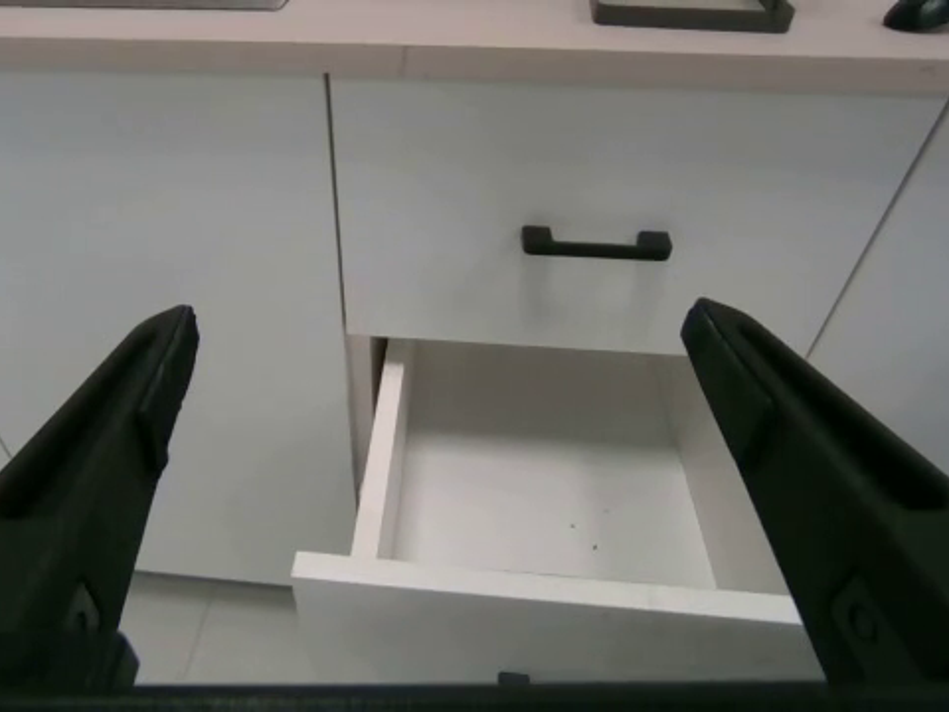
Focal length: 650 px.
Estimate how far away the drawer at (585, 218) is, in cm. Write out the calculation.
Actual size ≈ 36.2 cm
Edges: (341, 211), (874, 227)
Size in pixels = √((874 - 341)² + (227 - 211)²) = 533 px
Depth = focal length · actual size / size in pixels = 650 · 36.2 / 533 = 44.1 cm
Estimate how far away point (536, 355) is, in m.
0.753
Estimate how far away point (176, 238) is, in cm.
49.0
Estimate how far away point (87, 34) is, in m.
0.390
